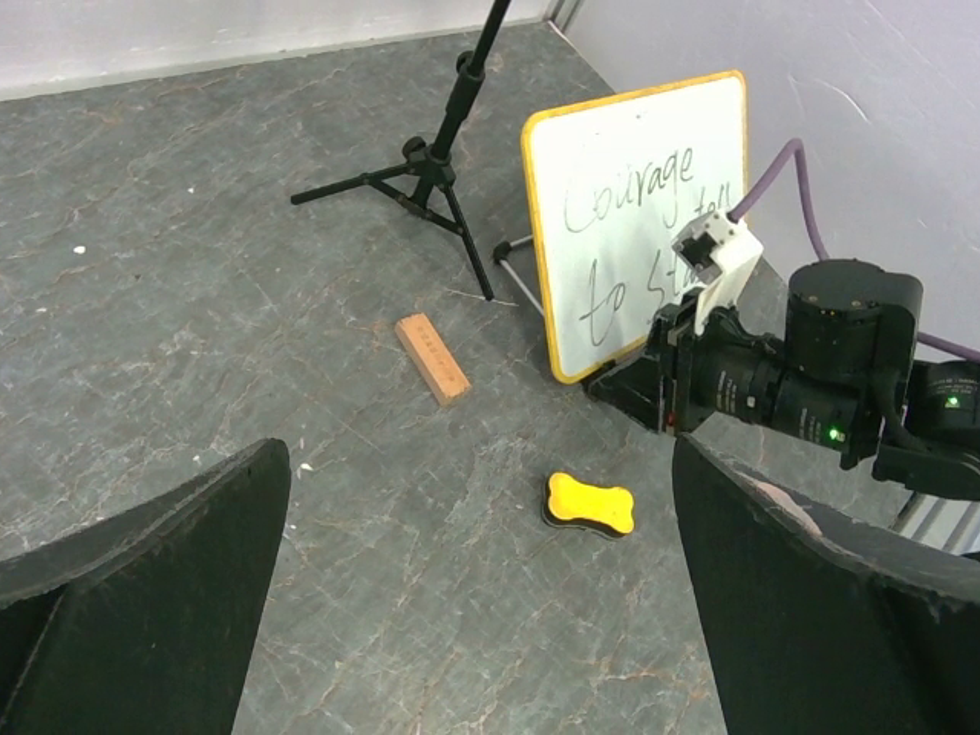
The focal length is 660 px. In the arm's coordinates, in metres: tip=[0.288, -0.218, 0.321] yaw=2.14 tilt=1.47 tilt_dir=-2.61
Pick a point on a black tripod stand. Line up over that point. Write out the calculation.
Black tripod stand: pixel (424, 164)
Spot straight below the gripper: (309, 667)
Error right in the image: about 0.033 m
Error up in the image: about 0.376 m
Image right, in the arm's axes = (cos(yaw), sin(yaw)) = (cos(2.14), sin(2.14)) = (-0.539, 0.842)
Image up, in the arm's axes = (-sin(yaw), cos(yaw)) = (-0.842, -0.539)
Move = error right * image right + error up * image up = 0.033 * (-0.539, 0.842) + 0.376 * (-0.842, -0.539) = (-0.334, -0.175) m
New position = tip + move = (0.288, -0.218) + (-0.334, -0.175) = (-0.046, -0.393) m
Distance to move = sqrt((-0.334)^2 + (-0.175)^2) = 0.377 m
Already lined up (within 0.02 m)? 0.377 >= 0.02, so no
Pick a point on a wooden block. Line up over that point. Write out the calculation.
Wooden block: pixel (415, 329)
Spot straight below the gripper: (309, 667)
Error right in the image: about 0.046 m
Error up in the image: about 0.247 m
Image right, in the arm's axes = (cos(yaw), sin(yaw)) = (cos(2.14), sin(2.14)) = (-0.539, 0.842)
Image up, in the arm's axes = (-sin(yaw), cos(yaw)) = (-0.842, -0.539)
Move = error right * image right + error up * image up = 0.046 * (-0.539, 0.842) + 0.247 * (-0.842, -0.539) = (-0.233, -0.094) m
New position = tip + move = (0.288, -0.218) + (-0.233, -0.094) = (0.055, -0.312) m
Distance to move = sqrt((-0.233)^2 + (-0.094)^2) = 0.251 m
Already lined up (within 0.02 m)? 0.251 >= 0.02, so no
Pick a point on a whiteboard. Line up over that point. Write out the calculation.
Whiteboard: pixel (636, 153)
Spot straight below the gripper: (309, 667)
Error right in the image: about 0.188 m
Error up in the image: about 0.366 m
Image right, in the arm's axes = (cos(yaw), sin(yaw)) = (cos(2.14), sin(2.14)) = (-0.539, 0.842)
Image up, in the arm's axes = (-sin(yaw), cos(yaw)) = (-0.842, -0.539)
Move = error right * image right + error up * image up = 0.188 * (-0.539, 0.842) + 0.366 * (-0.842, -0.539) = (-0.410, -0.039) m
New position = tip + move = (0.288, -0.218) + (-0.410, -0.039) = (-0.122, -0.257) m
Distance to move = sqrt((-0.410)^2 + (-0.039)^2) = 0.412 m
Already lined up (within 0.02 m)? 0.412 >= 0.02, so no
